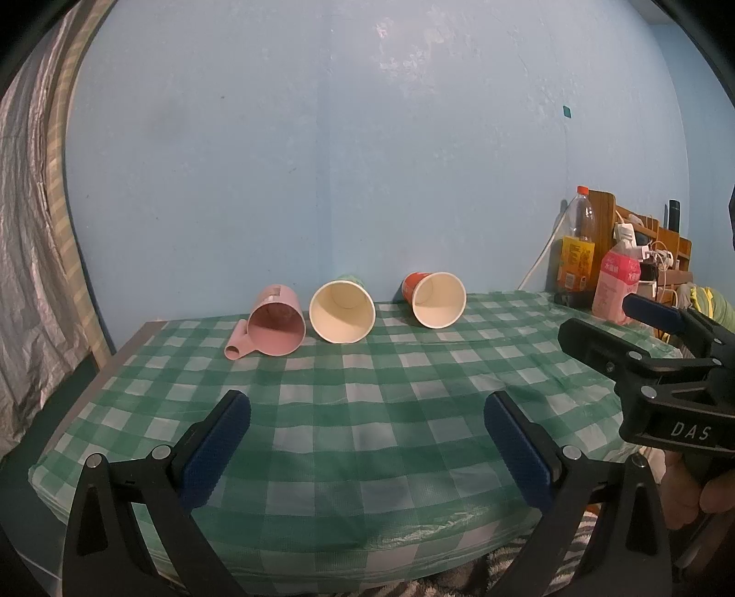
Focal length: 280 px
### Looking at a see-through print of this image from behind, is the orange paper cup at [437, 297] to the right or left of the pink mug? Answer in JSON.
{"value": "left"}

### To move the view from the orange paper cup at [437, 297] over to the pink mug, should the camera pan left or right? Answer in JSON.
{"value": "left"}

